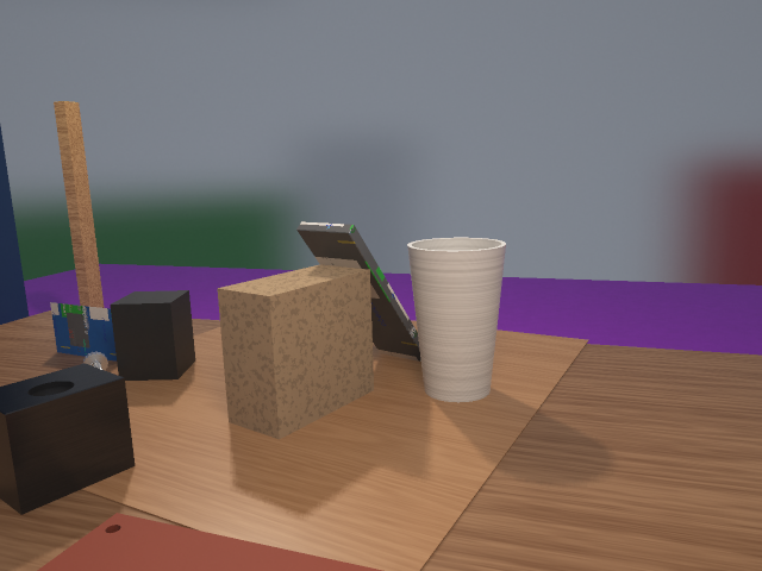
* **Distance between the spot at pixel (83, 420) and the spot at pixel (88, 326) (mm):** 259
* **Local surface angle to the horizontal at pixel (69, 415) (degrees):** 90
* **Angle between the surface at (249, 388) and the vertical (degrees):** 0
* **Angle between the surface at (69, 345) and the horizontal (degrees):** 90
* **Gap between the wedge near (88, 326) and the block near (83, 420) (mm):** 184
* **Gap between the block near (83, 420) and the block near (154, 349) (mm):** 118
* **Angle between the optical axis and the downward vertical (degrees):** 78
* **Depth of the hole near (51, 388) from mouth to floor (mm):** 3
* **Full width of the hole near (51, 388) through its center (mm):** 23
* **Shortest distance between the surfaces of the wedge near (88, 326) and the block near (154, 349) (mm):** 26
